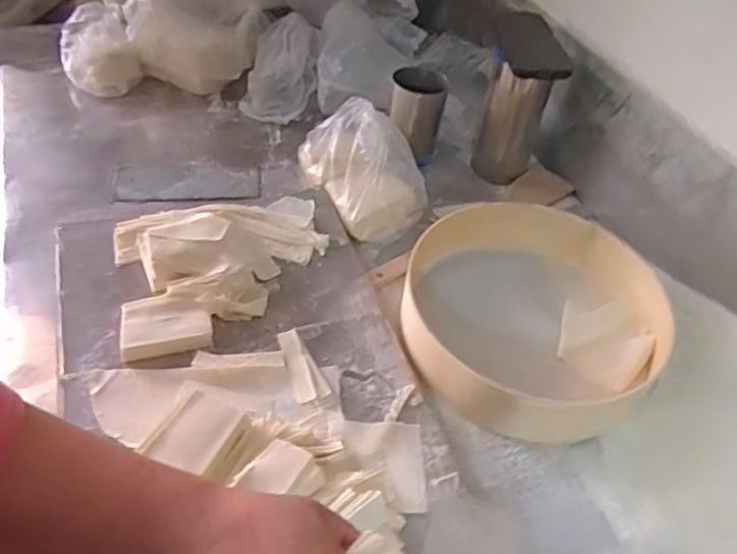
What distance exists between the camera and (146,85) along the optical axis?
1.026 metres

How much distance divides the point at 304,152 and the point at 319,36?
32.4 centimetres

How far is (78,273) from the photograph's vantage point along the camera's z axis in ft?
2.355

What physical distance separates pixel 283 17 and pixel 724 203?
2.491 ft

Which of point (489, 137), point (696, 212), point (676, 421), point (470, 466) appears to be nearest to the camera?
point (470, 466)

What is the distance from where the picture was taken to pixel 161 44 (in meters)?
0.978

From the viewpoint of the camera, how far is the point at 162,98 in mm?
1021

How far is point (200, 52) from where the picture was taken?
1012mm

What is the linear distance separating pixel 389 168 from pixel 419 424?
0.367 metres

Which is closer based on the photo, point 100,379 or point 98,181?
point 100,379

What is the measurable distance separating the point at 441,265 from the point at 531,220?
0.132m

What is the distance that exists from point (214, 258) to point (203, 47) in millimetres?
476

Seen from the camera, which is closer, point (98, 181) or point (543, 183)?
point (98, 181)

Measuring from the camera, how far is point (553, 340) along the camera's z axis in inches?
28.82

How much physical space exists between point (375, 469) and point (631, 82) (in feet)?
1.978

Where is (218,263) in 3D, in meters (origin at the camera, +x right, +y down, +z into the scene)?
(-0.170, -0.016, 0.699)

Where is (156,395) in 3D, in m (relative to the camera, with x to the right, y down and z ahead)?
(-0.211, 0.118, 0.614)

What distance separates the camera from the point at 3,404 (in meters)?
0.340

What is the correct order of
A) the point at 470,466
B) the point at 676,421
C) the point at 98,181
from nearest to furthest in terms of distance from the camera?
the point at 470,466, the point at 676,421, the point at 98,181

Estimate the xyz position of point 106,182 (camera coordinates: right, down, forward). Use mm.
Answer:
(-358, -129, 843)

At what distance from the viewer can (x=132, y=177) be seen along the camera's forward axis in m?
0.874

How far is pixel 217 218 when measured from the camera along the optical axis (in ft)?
2.460

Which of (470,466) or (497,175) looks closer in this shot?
(470,466)
